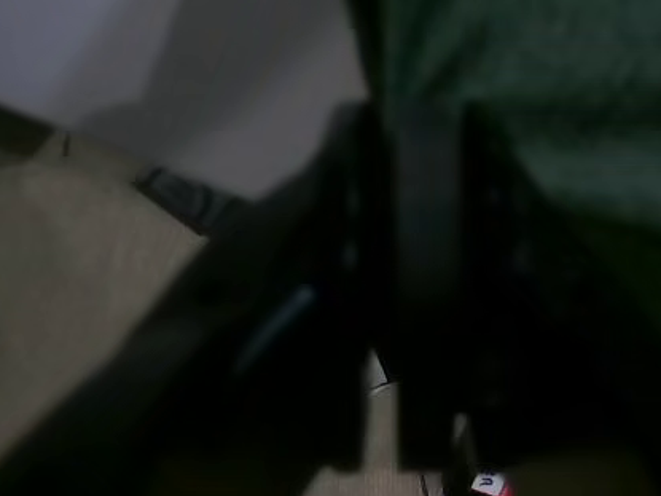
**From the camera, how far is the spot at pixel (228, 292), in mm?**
about 82 mm

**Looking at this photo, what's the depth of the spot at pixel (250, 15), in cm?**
about 16.6 cm

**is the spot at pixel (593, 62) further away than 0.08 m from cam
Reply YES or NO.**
YES

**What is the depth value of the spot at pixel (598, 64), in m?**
about 0.157 m

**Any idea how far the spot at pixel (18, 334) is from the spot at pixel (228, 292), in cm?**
about 97.9 cm

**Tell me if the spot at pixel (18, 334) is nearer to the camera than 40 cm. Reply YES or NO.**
NO

